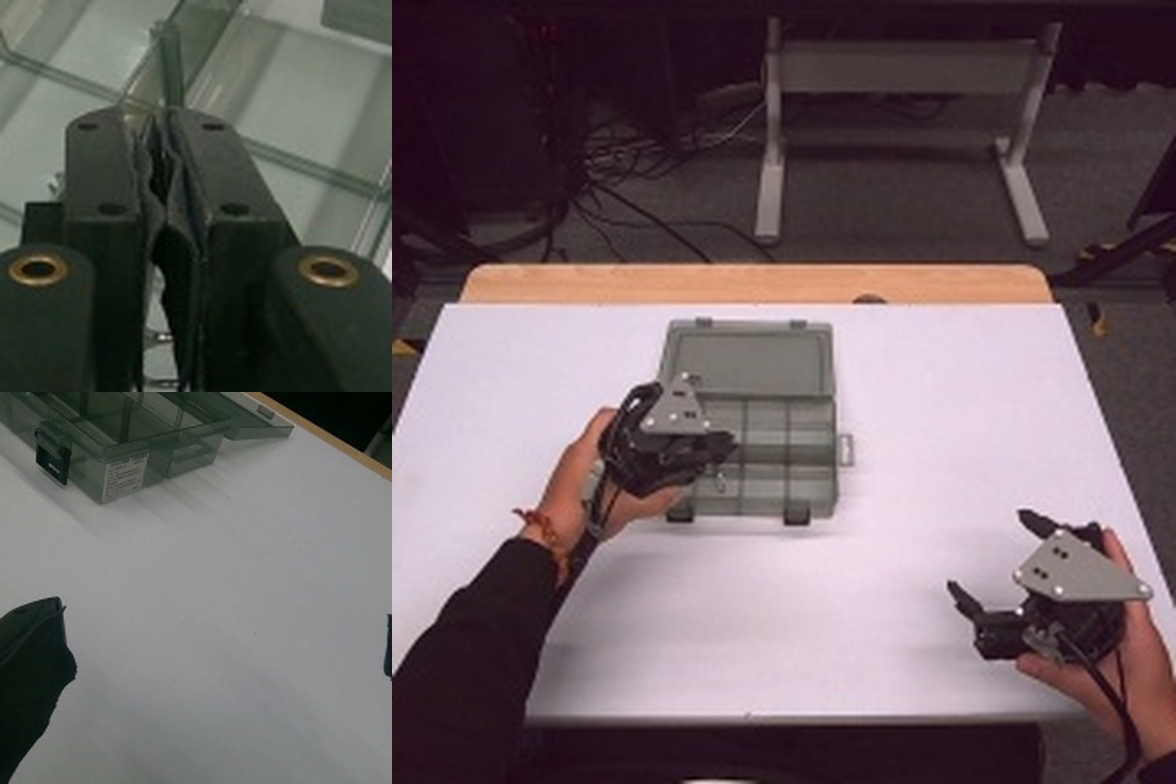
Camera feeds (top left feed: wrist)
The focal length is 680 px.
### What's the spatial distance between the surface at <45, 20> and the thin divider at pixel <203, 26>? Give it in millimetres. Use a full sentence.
Measured point to point, the surface at <45, 20> and the thin divider at pixel <203, 26> are 62 millimetres apart.

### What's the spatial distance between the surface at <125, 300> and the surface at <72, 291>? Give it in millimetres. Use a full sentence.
Measured point to point, the surface at <125, 300> and the surface at <72, 291> are 14 millimetres apart.

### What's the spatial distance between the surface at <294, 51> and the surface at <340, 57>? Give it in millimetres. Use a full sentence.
Measured point to point, the surface at <294, 51> and the surface at <340, 57> are 14 millimetres apart.

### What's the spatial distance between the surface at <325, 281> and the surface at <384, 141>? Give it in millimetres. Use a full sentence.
Measured point to point, the surface at <325, 281> and the surface at <384, 141> are 126 millimetres apart.

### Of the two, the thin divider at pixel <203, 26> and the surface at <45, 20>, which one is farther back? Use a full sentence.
Of the thin divider at pixel <203, 26> and the surface at <45, 20>, the one sitting further away is the surface at <45, 20>.

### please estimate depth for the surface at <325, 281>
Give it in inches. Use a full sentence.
The surface at <325, 281> has a depth from the camera of 3.1 inches.

